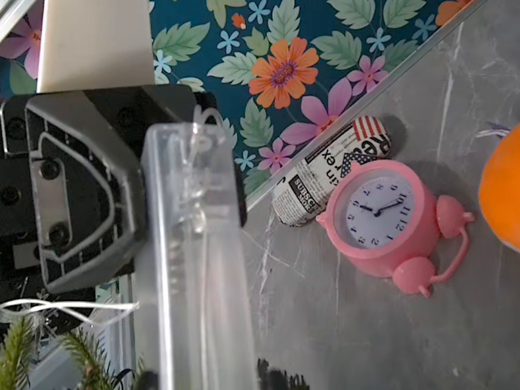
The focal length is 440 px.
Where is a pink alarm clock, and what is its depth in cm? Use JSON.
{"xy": [383, 219], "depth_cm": 44.0}
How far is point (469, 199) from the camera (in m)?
0.420
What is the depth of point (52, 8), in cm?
16.3
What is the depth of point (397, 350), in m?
0.392
